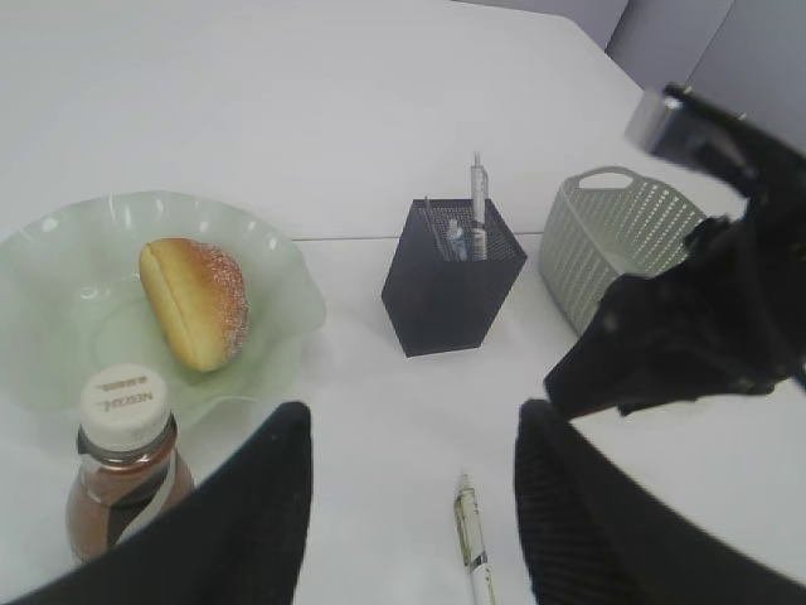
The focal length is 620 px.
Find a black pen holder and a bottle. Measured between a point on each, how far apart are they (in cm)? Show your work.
Black pen holder: at (443, 301), depth ≈ 46.5 cm
Bottle: at (132, 478), depth ≈ 25.4 cm
Gap in the image plane ≈ 15.4 cm
Depth gap = 46.5 - 25.4 = 21.1 cm
Distance = √(gap in the image plane² + depth gap²) = √(15.4² + 21.1²) = 26.1 cm
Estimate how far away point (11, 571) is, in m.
0.33
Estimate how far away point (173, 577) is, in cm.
6.5
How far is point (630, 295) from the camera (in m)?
0.31
